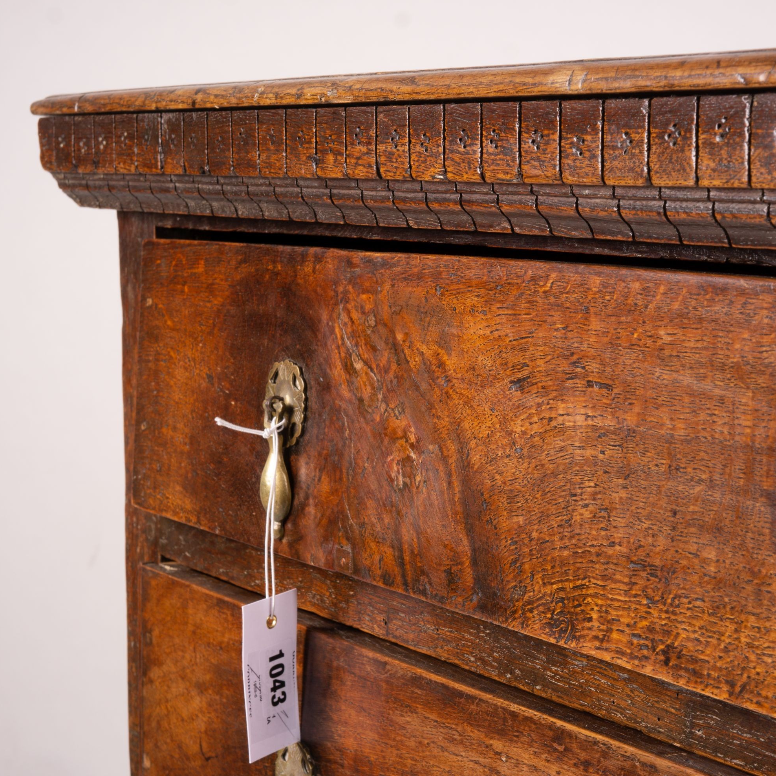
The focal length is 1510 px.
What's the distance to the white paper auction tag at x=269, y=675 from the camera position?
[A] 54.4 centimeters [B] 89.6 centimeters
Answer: A
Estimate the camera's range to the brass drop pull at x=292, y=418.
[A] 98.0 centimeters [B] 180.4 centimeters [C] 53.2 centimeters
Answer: C
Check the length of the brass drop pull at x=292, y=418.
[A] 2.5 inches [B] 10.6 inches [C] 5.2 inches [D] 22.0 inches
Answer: A
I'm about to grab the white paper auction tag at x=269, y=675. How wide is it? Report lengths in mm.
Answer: 19 millimeters
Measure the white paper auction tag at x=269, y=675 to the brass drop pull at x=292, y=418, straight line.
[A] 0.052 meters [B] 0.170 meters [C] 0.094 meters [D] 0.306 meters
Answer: C
